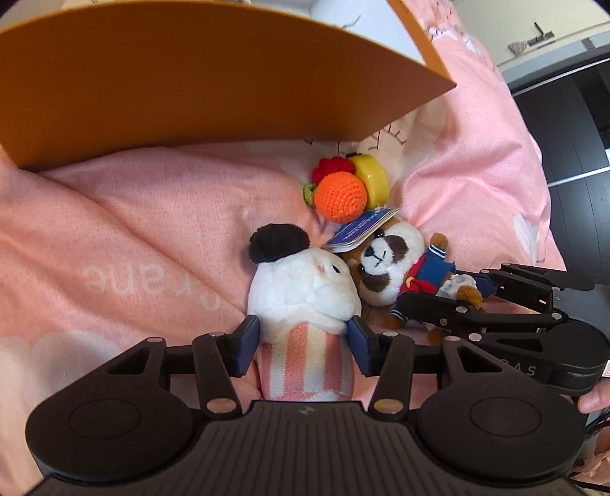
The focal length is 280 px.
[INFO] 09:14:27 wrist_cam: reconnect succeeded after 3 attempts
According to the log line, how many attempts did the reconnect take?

The reconnect took 3 attempts.

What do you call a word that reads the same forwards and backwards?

A palindrome

Can you tell how far the surface at (307, 242) is from the camera (millimetres)?

Around 175 mm.

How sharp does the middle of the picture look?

Fairly sharp and clear

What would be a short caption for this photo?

Gripper reaching for plush toys on pink bedding

Tell me the distance between the camera and the surface at (264, 296). [millimetres]

Around 153 mm.

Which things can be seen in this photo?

There are two plush toys, a crocheted fruit-like item, a blue tag, an orange-brown box, pink fabric, black gripper jaws and part of a hand.

